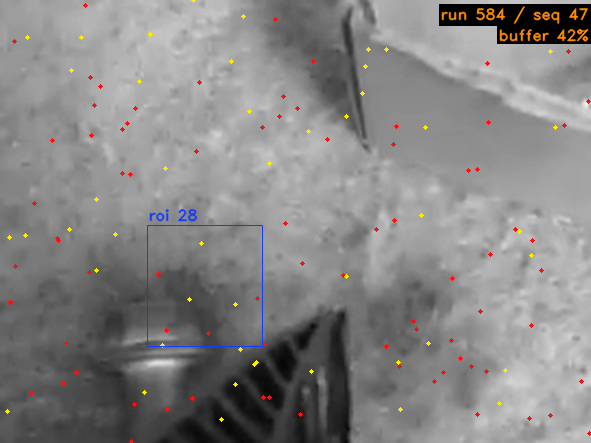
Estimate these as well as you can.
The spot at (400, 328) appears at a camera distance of 0.167 m.
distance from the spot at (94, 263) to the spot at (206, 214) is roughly 0.020 m
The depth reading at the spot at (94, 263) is 0.177 m.
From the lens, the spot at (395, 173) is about 0.177 m away.
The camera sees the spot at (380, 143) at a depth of 0.174 m.
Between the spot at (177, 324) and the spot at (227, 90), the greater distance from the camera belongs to the spot at (227, 90).
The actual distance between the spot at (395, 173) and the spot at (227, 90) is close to 0.036 m.
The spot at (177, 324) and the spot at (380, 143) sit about 0.047 m from each other.
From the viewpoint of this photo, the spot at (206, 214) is 0.178 m away.
